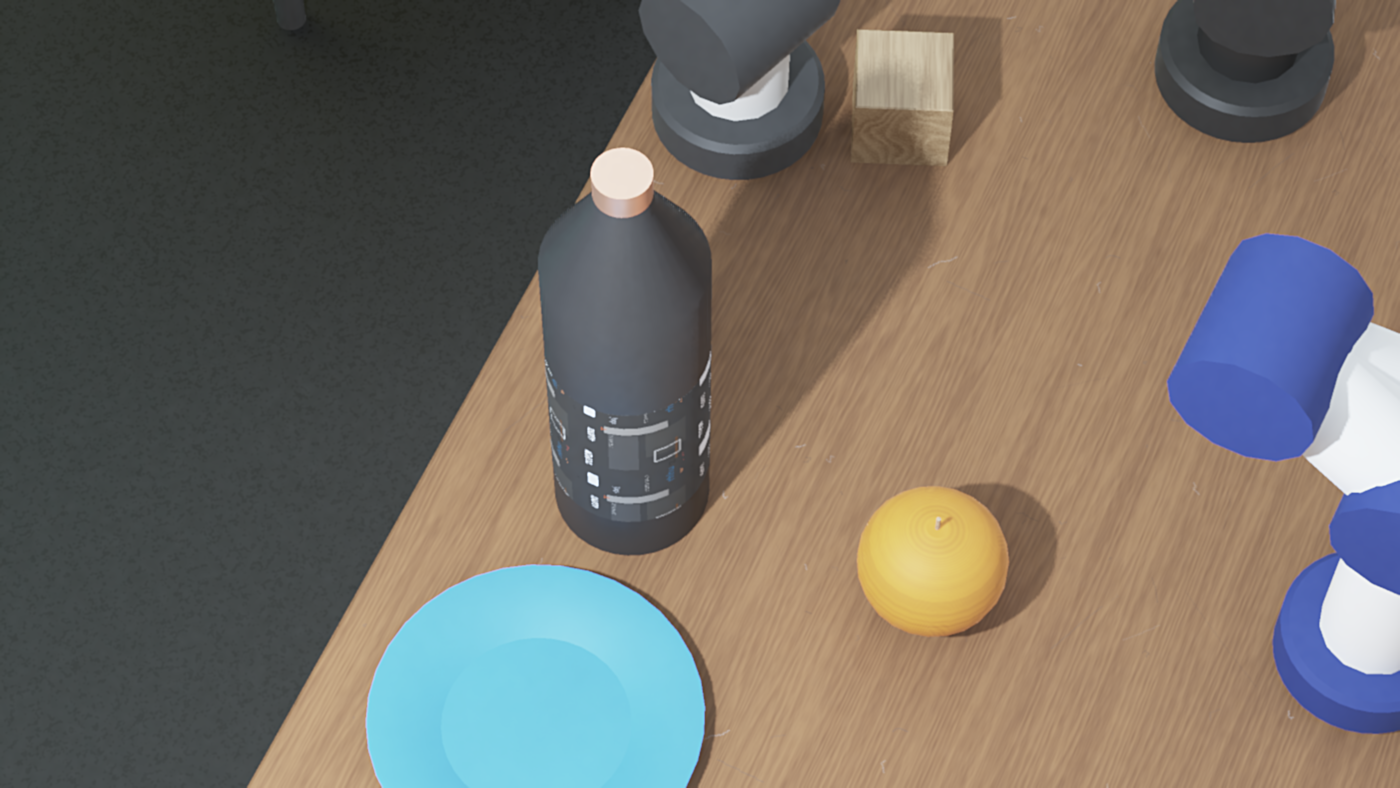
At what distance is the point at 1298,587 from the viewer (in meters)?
1.708

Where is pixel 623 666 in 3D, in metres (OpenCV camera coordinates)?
(-0.042, 0.149, 1.714)

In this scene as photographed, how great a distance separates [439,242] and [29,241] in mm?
376

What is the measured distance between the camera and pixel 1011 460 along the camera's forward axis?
1788 mm

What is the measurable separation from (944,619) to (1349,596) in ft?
0.702

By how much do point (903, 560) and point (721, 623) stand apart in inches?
4.70

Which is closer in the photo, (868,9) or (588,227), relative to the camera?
(588,227)

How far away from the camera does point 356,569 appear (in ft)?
8.852

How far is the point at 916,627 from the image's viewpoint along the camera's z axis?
169.3cm

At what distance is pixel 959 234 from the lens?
6.127ft

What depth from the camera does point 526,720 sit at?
5.576 feet

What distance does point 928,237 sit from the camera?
6.123 ft

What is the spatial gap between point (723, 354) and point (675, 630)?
18.9 cm

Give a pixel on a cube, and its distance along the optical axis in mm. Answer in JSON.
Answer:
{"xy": [902, 97], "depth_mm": 1848}

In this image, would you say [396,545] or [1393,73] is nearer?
[396,545]

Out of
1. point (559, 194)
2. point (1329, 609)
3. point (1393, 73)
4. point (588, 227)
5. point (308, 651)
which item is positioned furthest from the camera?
point (559, 194)

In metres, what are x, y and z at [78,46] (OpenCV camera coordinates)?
(-0.592, -0.331, 2.985)

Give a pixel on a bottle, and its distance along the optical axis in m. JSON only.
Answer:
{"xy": [627, 361], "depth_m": 1.577}

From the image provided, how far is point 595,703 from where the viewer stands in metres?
1.705
